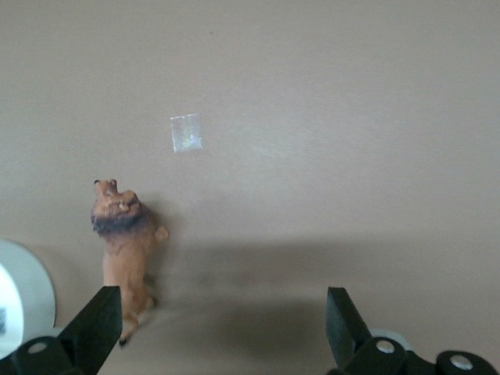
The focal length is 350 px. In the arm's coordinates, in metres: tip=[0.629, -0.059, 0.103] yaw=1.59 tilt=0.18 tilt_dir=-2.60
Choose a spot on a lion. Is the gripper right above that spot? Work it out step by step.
Lion: at (127, 230)
Spot straight below the gripper: (247, 251)
Error right in the image ≈ -0.071 m
Error up in the image ≈ 0.024 m
Image right, in the arm's axes = (cos(yaw), sin(yaw)) = (cos(1.59), sin(1.59)) = (-0.019, 1.000)
Image up, in the arm's axes = (-sin(yaw), cos(yaw)) = (-1.000, -0.019)
Move = error right × image right + error up × image up = -0.071 × (-0.019, 1.000) + 0.024 × (-1.000, -0.019) = (-0.023, -0.071) m
New position = tip + move = (0.629, -0.059) + (-0.023, -0.071) = (0.606, -0.130) m
Length of the move = √((-0.023)² + (-0.071)²) = 0.075 m
Lined up (within 0.02 m)? 0.075 ≥ 0.02, so no
